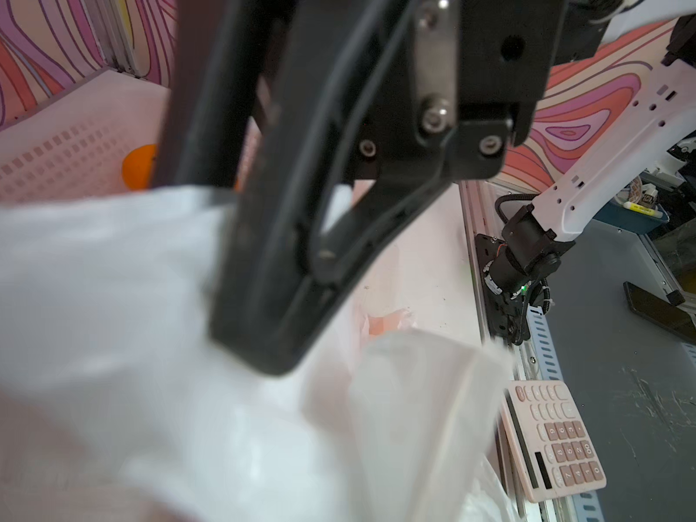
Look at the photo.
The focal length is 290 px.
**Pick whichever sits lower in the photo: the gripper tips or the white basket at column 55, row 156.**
the gripper tips

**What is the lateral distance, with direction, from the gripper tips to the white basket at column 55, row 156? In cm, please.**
left: 35.6 centimetres

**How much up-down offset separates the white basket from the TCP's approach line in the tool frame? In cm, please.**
up: 3.7 centimetres

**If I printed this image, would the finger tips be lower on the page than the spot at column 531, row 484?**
no

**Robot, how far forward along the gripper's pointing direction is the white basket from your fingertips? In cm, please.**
25.8 centimetres

